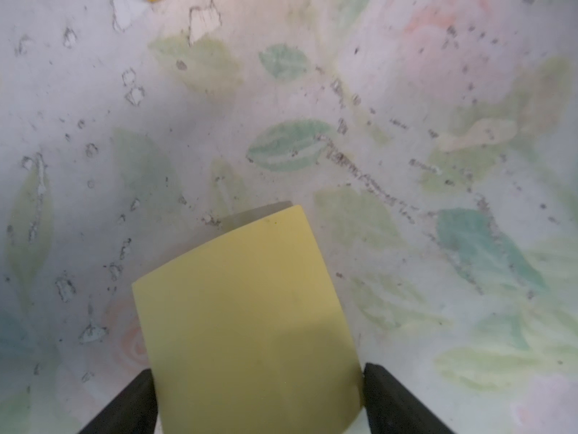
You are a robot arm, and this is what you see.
Query: Compute the norm of the vector from point (27,398) to point (417,148). In centimetres, please.
Result: 20.8 centimetres.
Query: Depth to point (30,283), please. In centimetres, please.
Result: 10.0 centimetres.
Query: Where along the depth axis is point (70,221), counting from the camera? In centimetres, please.
Result: 10.1 centimetres.
Query: Point (5,374) — depth? In centimetres, please.
Result: 9.9 centimetres.
Query: What's the straight distance from point (30,283) over to point (33,15)? In centimetres, please.
Result: 11.5 centimetres.
Query: the depth at point (33,15)? In centimetres, please.
Result: 10.2 centimetres.
